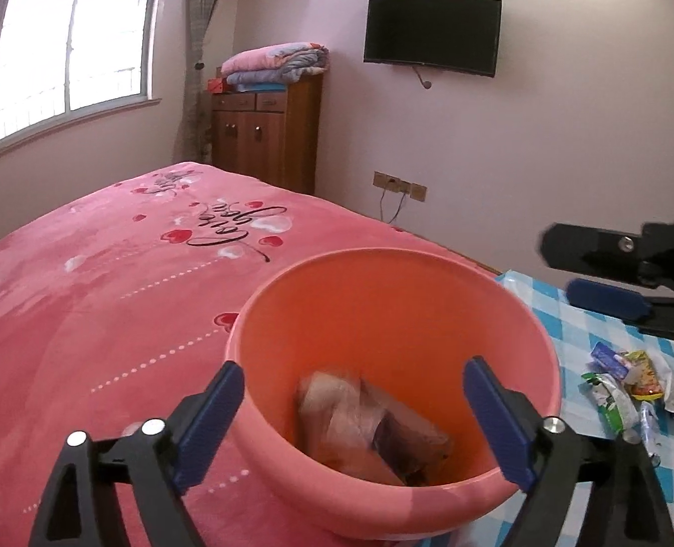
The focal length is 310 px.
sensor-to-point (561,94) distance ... 36.4 in
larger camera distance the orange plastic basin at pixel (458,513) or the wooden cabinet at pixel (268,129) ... The wooden cabinet
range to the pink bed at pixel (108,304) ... 19.4 in
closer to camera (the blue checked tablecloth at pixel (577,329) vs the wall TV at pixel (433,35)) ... The blue checked tablecloth
